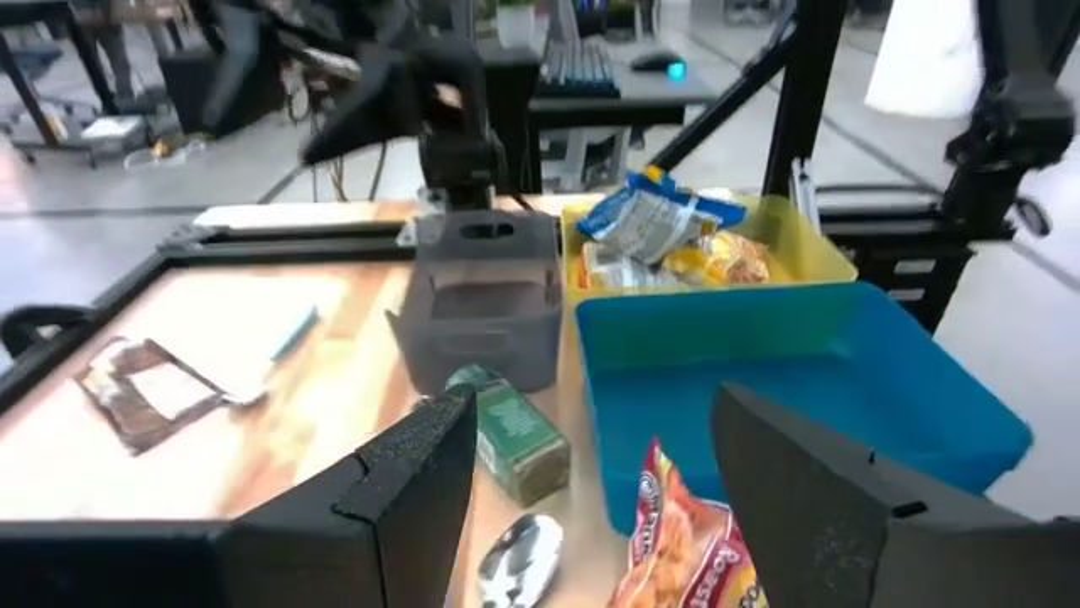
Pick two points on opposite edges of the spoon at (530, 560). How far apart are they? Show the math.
Actual size: about 4.5 cm
Opposite edges: (481, 560), (557, 560)
Size in the image = 557 - 481 = 76 px
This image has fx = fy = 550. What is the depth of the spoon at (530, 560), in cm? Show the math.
Depth = focal length * actual size / size in the image = 550 * 4.5 / 76 = 32.6 cm
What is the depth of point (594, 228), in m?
0.547
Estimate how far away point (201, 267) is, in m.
0.647
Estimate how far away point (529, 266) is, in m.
0.595
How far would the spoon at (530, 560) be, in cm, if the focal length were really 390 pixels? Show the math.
Depth = focal length * actual size / size in the image = 390 * 4.5 / 76 = 23.1 cm
